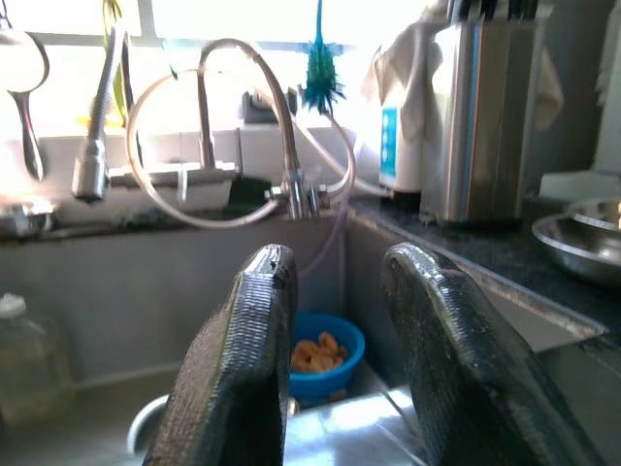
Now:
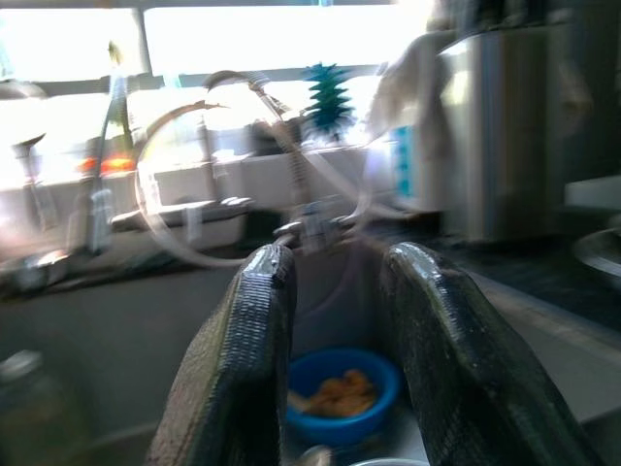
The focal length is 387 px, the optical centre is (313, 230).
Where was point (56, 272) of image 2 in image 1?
[49, 221]
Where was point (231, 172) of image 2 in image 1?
[224, 137]
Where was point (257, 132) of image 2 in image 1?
[251, 101]
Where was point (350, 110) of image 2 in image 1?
[341, 88]
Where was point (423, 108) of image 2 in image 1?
[410, 92]
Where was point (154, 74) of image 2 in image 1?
[157, 35]
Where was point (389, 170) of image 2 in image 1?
[373, 148]
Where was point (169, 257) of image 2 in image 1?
[162, 213]
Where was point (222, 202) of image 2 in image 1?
[216, 166]
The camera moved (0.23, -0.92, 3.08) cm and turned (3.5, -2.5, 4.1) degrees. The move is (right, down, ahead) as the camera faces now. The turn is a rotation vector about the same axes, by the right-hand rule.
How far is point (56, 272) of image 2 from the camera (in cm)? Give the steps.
In image 1: (49, 221)
Lens distortion: small
Without the rotation = (49, 221) rotated by (-3.5, 2.5, -4.1) degrees = (73, 262)
Disparity in x = 73 - 56 = 17 px
Pixels from centre = 73 - 313 = -240 px
Depth = (focal length · move right - pixels from centre · move ahead) / disparity = (387 · 0.23 - (-240) · 3.08) / 17 = (89.01 - (-739.2)) / 17 = 828.21 / 17 = 48.7 cm
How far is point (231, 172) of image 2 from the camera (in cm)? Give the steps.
In image 1: (224, 137)
Lens distortion: small
Without the rotation = (224, 137) rotated by (-3.5, 2.5, -4.1) degrees = (237, 168)
Disparity in x = 237 - 231 = 6 px, too small to triangulate
Estimated depth ≈ 55.6 cm
